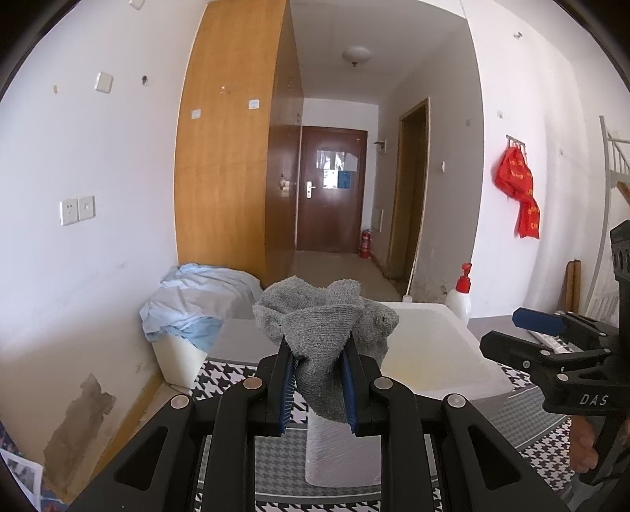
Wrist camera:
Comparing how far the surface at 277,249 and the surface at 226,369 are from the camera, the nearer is the surface at 226,369.
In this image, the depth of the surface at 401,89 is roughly 220.4 centimetres.
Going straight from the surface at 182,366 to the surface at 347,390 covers 126.4 centimetres.
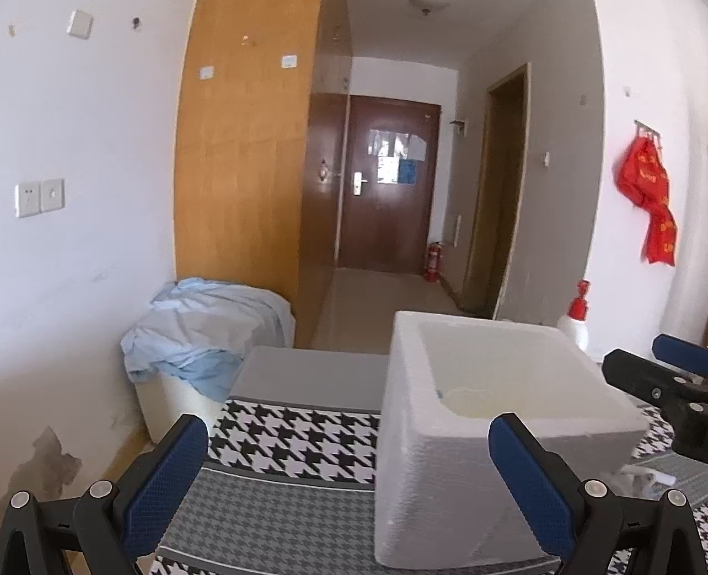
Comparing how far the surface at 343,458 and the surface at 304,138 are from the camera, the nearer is the surface at 343,458.
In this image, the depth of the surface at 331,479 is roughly 30.2 centimetres.
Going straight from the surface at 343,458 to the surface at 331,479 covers 3.4 centimetres.
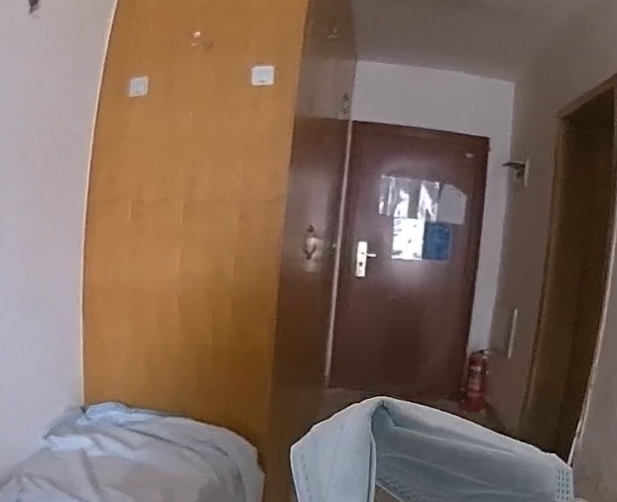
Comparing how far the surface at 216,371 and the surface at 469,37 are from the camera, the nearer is the surface at 216,371.
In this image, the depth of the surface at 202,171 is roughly 142.0 centimetres.
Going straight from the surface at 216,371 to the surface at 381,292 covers 257.7 centimetres.
